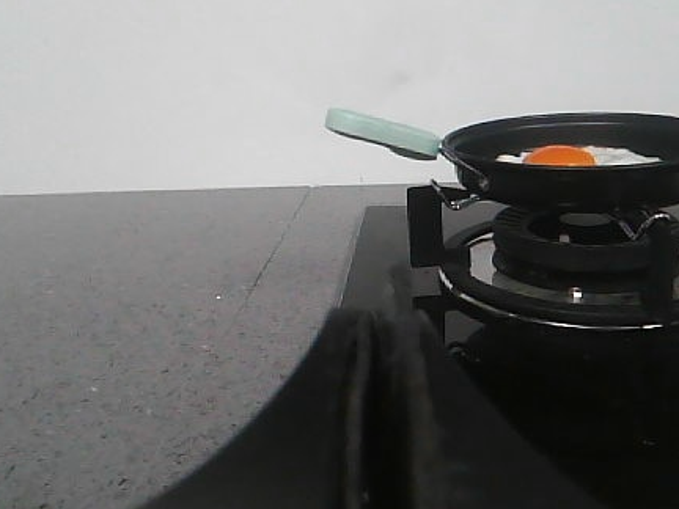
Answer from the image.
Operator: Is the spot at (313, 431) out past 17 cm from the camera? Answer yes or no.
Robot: No
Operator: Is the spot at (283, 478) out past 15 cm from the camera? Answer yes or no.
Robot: No
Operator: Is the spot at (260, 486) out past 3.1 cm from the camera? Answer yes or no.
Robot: Yes
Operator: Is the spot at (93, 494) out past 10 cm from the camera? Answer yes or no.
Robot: Yes
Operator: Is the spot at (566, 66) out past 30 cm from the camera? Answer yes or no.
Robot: Yes
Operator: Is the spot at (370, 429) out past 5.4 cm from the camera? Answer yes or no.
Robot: Yes
